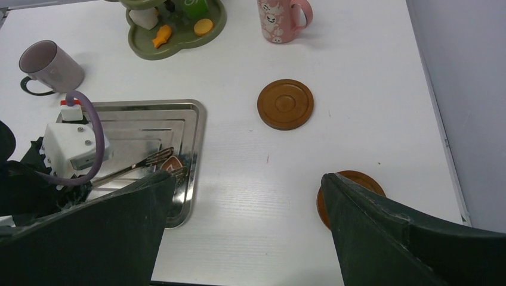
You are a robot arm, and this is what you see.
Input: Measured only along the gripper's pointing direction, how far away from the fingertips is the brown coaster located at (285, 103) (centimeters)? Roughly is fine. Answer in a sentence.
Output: Measured along the approach axis, the fingertips are short of the brown coaster located at (285, 103) by 30cm.
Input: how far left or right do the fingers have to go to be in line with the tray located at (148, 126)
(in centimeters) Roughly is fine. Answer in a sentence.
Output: Laterally, the tray located at (148, 126) lies away from the gripper tips by 21cm left.
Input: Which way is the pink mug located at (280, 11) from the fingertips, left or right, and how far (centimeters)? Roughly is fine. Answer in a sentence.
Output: The lateral move that lines the hand up with the pink mug located at (280, 11) is 6cm right.
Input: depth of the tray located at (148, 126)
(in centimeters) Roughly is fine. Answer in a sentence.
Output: Seen from the camera, the tray located at (148, 126) lies at a depth of 54cm.
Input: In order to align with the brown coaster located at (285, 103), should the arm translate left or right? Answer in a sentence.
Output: The lateral correction needed for the brown coaster located at (285, 103) is to the right.
